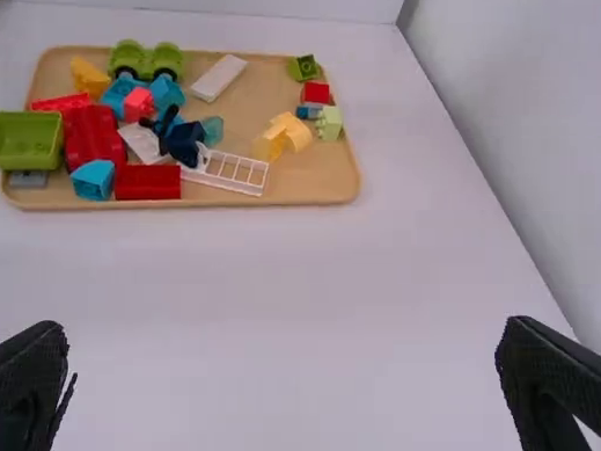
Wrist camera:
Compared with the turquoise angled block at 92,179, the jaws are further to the right in the image.
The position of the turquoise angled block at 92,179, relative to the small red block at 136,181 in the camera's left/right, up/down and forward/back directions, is 4 cm to the left, 0 cm up and 2 cm back.
